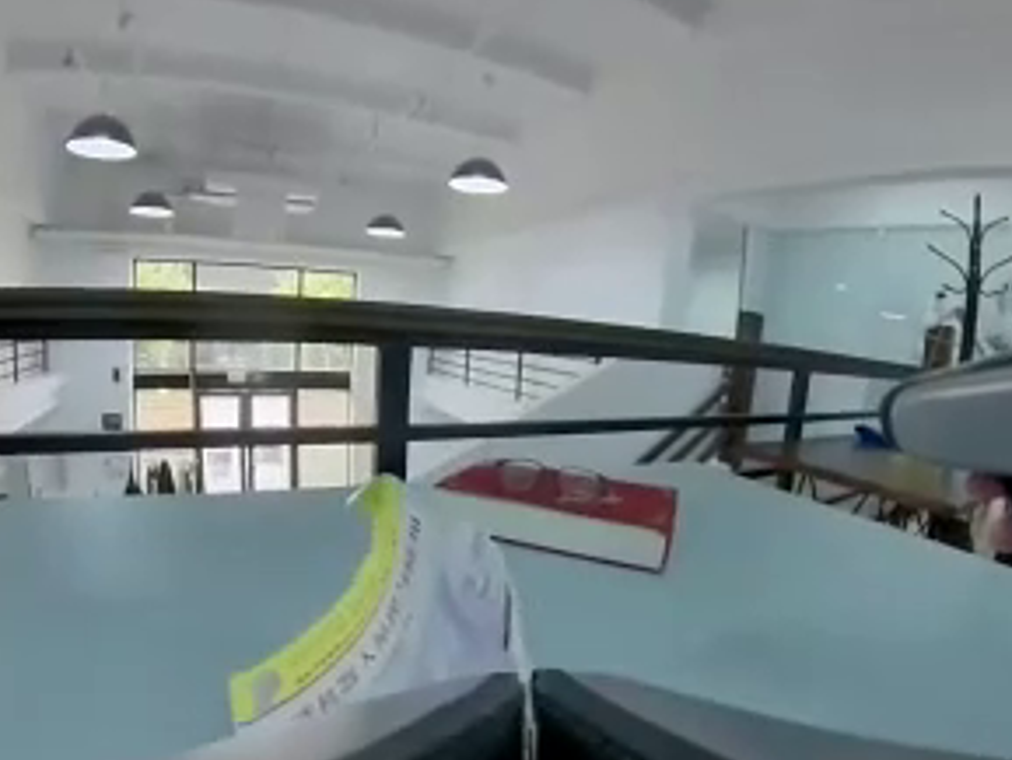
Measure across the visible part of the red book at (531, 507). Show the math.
Real size ≈ 25.9 cm
Opposite edges: (448, 493), (672, 531)
Size in pixels = √((672 - 448)² + (531 - 493)²) = 227 px
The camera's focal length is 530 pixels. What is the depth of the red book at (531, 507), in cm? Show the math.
Depth = focal length × real size / size in pixels = 530 × 25.9 / 227 = 60.5 cm
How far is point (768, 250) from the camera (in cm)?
509.8
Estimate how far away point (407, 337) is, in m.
0.942
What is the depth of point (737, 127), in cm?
371.2
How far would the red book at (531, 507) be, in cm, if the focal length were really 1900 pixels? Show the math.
Depth = focal length × real size / size in pixels = 1900 × 25.9 / 227 = 216.8 cm
